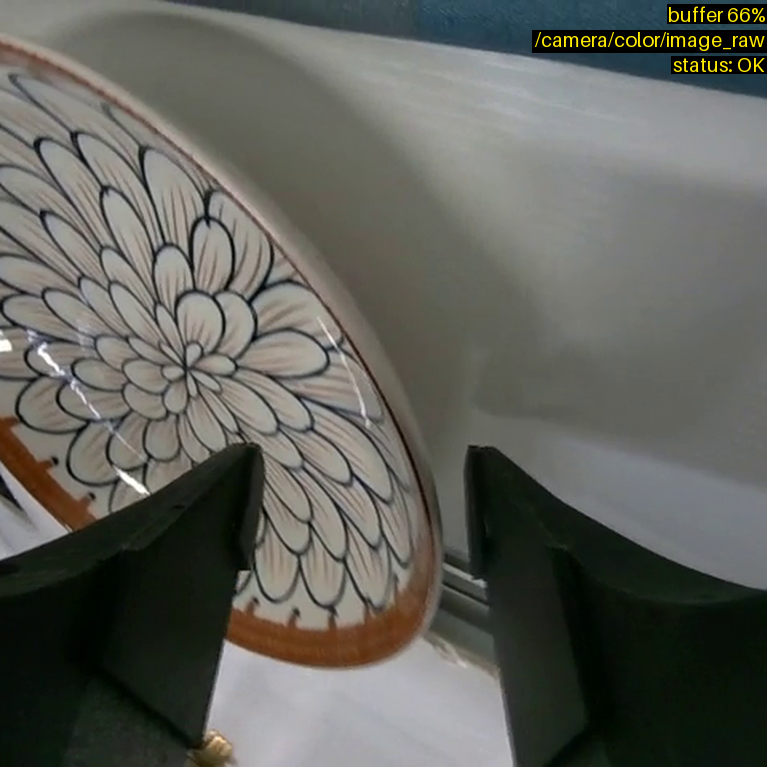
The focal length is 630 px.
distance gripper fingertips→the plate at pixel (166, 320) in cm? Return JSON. {"estimate_cm": 8.3}
